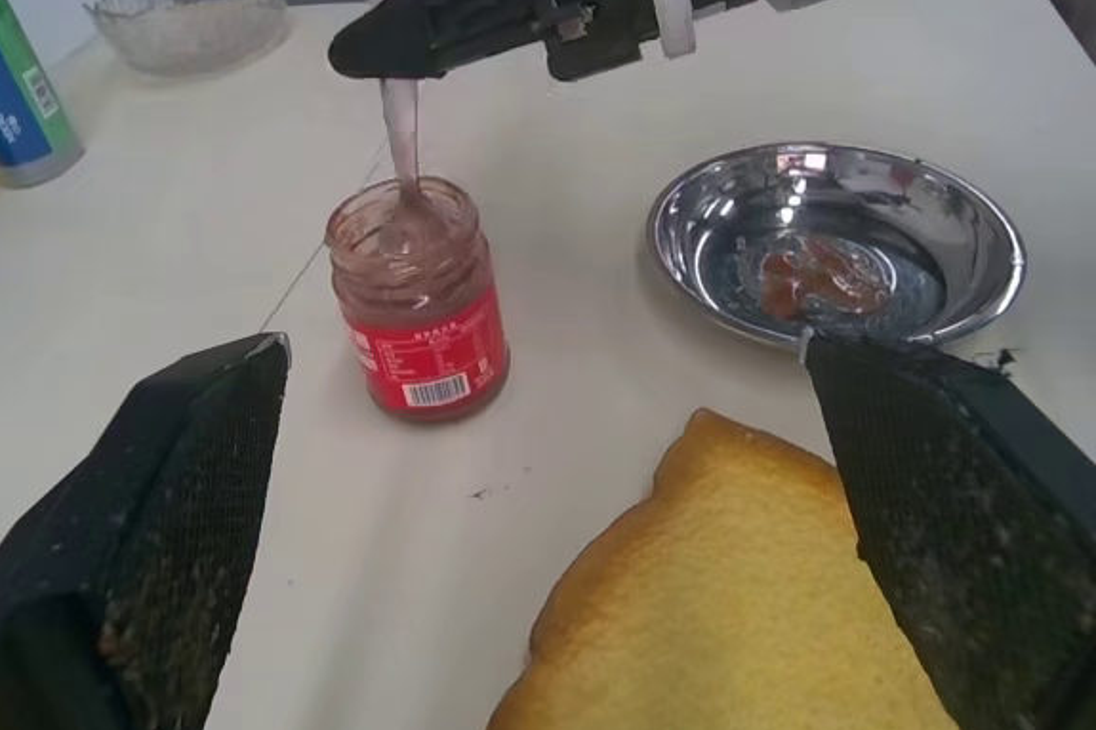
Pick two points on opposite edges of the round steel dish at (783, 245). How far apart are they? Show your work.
Real size ≈ 13.2 cm
Edges: (649, 245), (1024, 245)
Size in pixels = 1024 − 649 = 375 px
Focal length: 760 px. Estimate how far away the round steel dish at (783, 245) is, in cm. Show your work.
Depth = focal length × real size / size in pixels = 760 × 13.2 / 375 = 26.8 cm
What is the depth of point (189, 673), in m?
0.066
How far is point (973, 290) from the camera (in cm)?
26.9
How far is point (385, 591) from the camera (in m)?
0.229
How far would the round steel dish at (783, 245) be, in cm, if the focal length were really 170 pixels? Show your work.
Depth = focal length × real size / size in pixels = 170 × 13.2 / 375 = 6.0 cm
